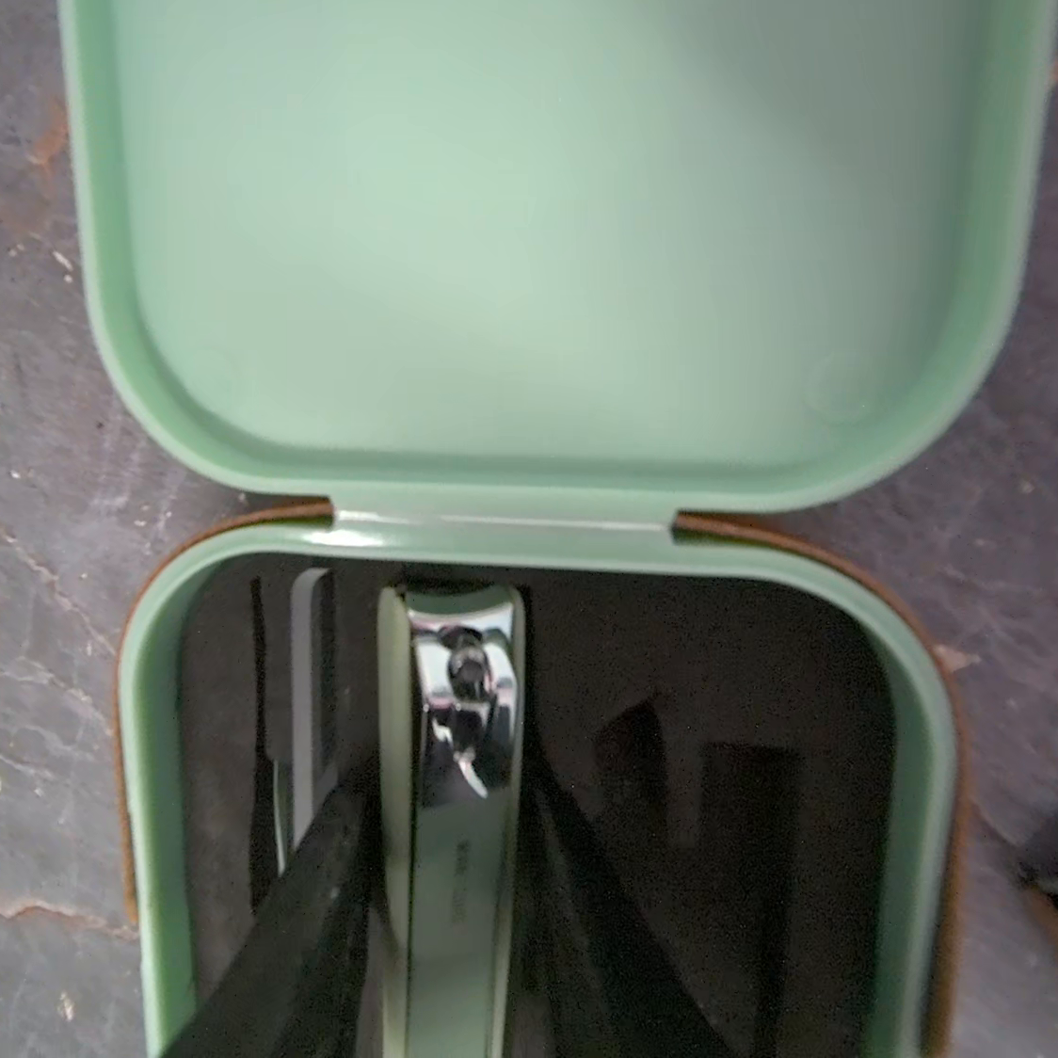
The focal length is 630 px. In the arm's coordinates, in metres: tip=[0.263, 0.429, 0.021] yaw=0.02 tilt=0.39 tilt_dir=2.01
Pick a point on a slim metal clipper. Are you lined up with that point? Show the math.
Slim metal clipper: at (460, 857)
Spot straight below the gripper: (456, 839)
Offset right in the image ≈ 0.002 m
Offset up in the image ≈ 0.005 m (as if seen from straight overhead; perspective puts the point's pixel below the landing spot)
Image right, in the arm's axes = (cos(yaw), sin(yaw)) = (cos(0.02), sin(0.02)) = (1.000, 0.020)
Image up, in the arm's axes = (-sin(yaw), cos(yaw)) = (-0.020, 1.000)
Move = offset right * image right + offset up * image up = 0.002 * (1.000, 0.020) + 0.005 * (-0.020, 1.000) = (0.002, 0.005) m
Target = tip + move = (0.263, 0.429) + (0.002, 0.005) = (0.265, 0.434) m
Distance to move = sqrt(0.002^2 + 0.005^2) = 0.005 m
Lined up (within 0.02 m)? 0.005 < 0.02, so yes
